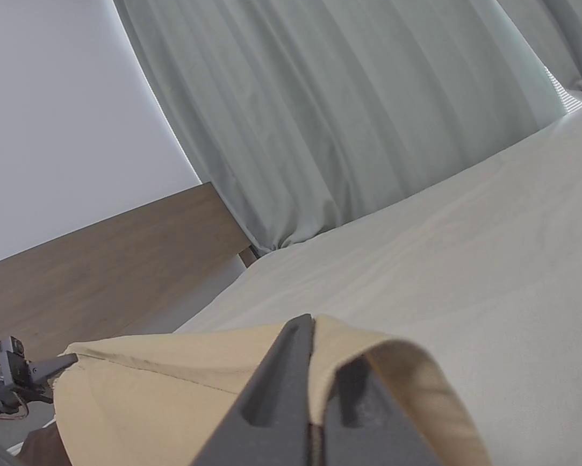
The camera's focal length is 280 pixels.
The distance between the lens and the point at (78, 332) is 31 in.
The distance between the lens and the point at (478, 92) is 28 in.
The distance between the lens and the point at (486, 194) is 21 in.
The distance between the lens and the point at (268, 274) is 41 in.
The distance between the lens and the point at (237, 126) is 48 in.
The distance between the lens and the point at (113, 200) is 43 in.
